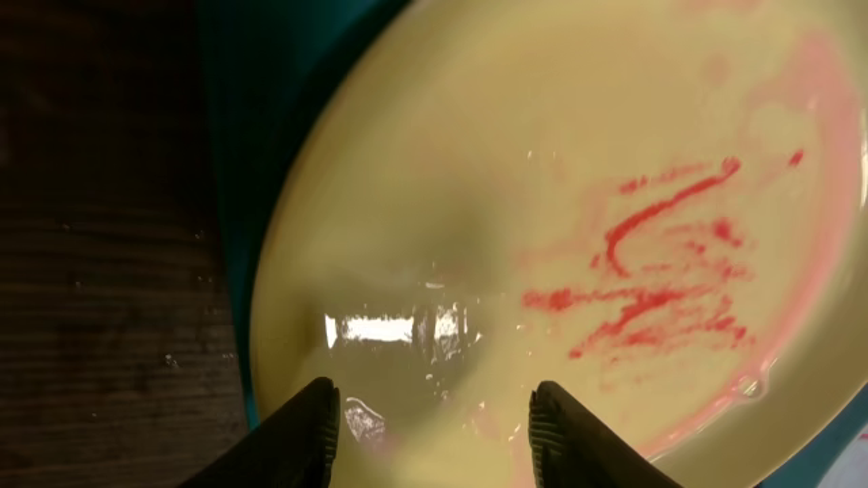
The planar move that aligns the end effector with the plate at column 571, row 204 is three centimetres right and three centimetres up.
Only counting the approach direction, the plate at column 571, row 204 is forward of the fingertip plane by three centimetres.
